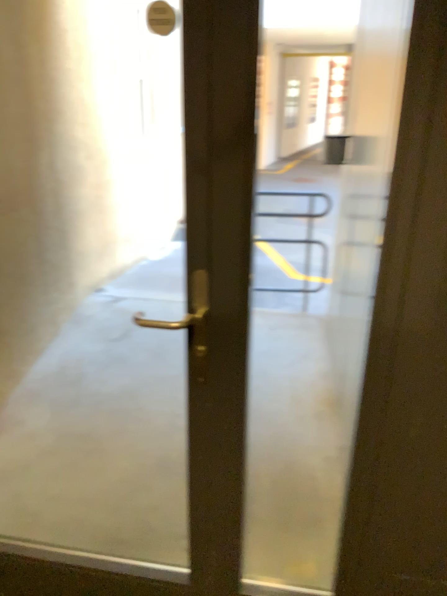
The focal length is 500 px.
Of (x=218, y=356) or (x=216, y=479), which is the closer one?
(x=218, y=356)

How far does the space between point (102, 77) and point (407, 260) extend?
2.86 metres

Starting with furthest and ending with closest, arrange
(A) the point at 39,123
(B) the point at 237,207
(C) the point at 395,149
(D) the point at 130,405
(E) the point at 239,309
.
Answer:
1. (A) the point at 39,123
2. (D) the point at 130,405
3. (E) the point at 239,309
4. (B) the point at 237,207
5. (C) the point at 395,149

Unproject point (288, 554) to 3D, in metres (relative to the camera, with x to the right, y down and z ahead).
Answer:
(0.23, 0.91, 1.73)

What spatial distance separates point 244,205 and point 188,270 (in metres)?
0.19

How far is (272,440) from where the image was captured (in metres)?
2.41

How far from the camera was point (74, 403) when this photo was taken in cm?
263

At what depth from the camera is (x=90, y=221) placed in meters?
3.82

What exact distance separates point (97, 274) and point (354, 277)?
2.43m

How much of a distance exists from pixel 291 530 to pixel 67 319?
2.29m

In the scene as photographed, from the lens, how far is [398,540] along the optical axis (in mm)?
1266

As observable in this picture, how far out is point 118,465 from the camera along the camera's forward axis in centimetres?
219

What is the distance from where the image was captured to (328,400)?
2.66 m

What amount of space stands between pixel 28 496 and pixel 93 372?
949 millimetres

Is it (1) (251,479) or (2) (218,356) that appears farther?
(1) (251,479)

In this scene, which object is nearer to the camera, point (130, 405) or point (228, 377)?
point (228, 377)

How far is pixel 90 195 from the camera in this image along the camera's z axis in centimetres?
378

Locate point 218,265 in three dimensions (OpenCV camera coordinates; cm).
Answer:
(-1, -6, 109)

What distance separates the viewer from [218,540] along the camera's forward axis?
1372 millimetres

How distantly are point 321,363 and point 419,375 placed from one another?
173 cm

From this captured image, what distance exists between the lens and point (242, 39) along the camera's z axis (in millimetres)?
917

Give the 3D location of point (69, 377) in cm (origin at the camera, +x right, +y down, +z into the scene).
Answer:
(-87, 49, 286)

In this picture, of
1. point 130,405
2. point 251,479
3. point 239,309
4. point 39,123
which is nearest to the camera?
point 239,309
